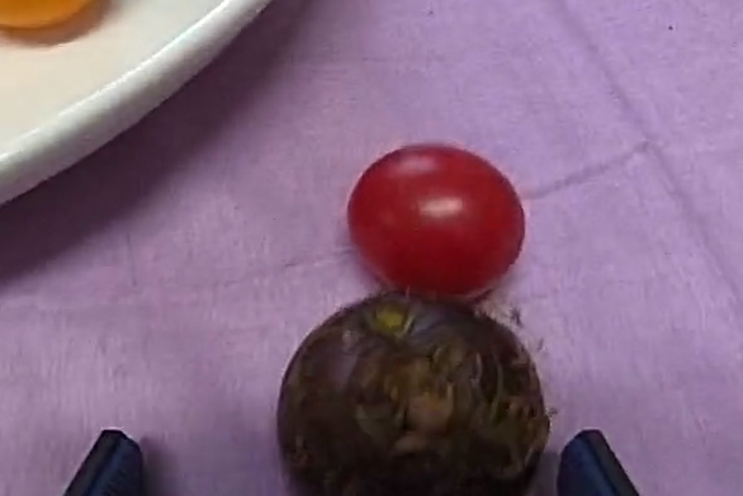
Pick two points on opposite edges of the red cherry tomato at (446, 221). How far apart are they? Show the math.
True size: about 3.0 cm
Endpoints: (346, 221), (525, 221)
Apparent size = 525 - 346 = 179 px
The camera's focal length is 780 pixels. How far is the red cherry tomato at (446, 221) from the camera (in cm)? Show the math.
Depth = focal length * true size / apparent size = 780 * 3.0 / 179 = 13.1 cm
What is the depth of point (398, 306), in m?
0.121
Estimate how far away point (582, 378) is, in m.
0.135
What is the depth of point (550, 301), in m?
0.143
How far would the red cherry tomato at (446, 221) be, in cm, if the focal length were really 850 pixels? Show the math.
Depth = focal length * true size / apparent size = 850 * 3.0 / 179 = 14.2 cm
